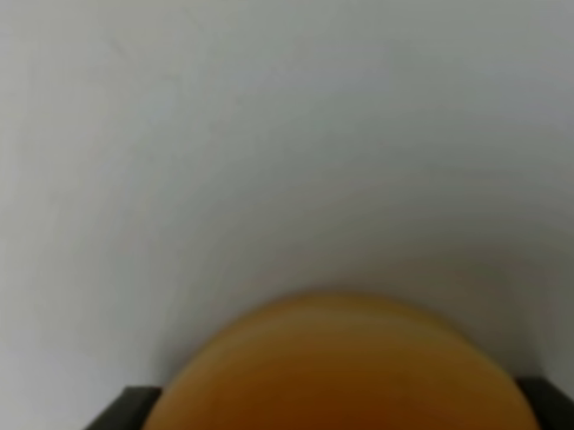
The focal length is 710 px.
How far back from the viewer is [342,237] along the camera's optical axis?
0.119m

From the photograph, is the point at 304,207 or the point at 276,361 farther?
the point at 304,207

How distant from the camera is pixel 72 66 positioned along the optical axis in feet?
0.382

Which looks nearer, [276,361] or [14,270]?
[276,361]

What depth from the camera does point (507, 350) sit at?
0.121 m

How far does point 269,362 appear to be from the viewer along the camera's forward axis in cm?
9.7

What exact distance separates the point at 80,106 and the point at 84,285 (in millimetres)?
31

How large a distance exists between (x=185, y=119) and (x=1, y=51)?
3.1cm

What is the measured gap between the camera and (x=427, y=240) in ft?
0.386

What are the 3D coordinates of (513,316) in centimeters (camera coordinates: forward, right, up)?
(12.0, 3.9, -1.7)

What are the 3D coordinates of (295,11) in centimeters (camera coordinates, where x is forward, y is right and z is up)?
(11.0, 0.1, 3.1)

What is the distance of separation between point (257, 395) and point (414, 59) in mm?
56

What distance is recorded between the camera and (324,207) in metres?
0.118

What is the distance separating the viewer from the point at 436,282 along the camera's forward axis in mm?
120

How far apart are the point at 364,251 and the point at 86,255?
0.048 m

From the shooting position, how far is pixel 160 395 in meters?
0.113

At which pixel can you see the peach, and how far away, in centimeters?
[343,414], 8.9 centimeters
